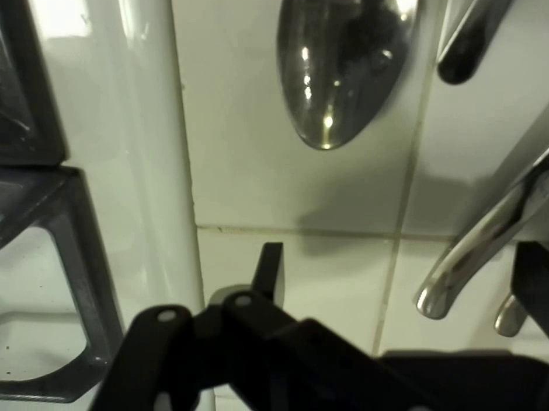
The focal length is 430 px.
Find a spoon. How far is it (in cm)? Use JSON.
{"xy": [344, 35], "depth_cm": 10.8}
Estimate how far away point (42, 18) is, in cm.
13.3
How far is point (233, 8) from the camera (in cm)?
12.6
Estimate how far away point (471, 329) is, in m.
0.202
